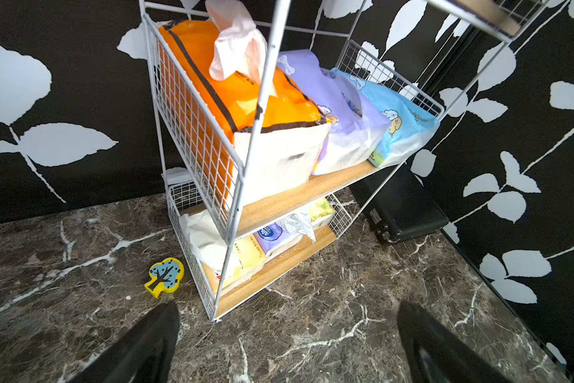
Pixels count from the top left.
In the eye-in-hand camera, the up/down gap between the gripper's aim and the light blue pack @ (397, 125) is 3.3 cm up.
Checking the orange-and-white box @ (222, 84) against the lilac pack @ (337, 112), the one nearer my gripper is the orange-and-white box.
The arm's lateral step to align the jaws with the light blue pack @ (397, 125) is 12.9 cm right.
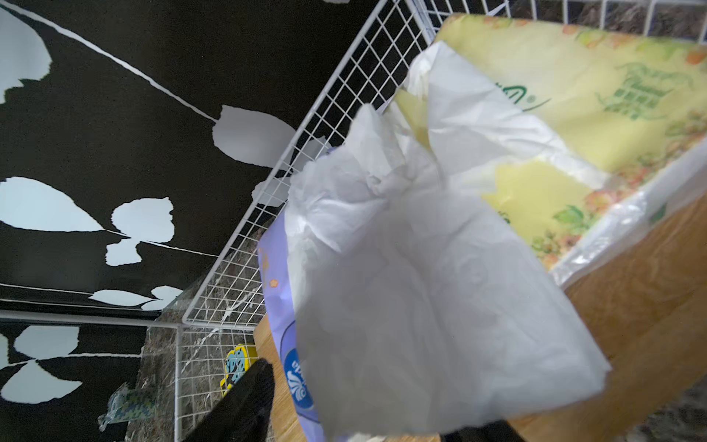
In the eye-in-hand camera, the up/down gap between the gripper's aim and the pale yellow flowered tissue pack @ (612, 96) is 8.8 cm up.
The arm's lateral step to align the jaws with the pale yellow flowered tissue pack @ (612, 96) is 8.9 cm right.
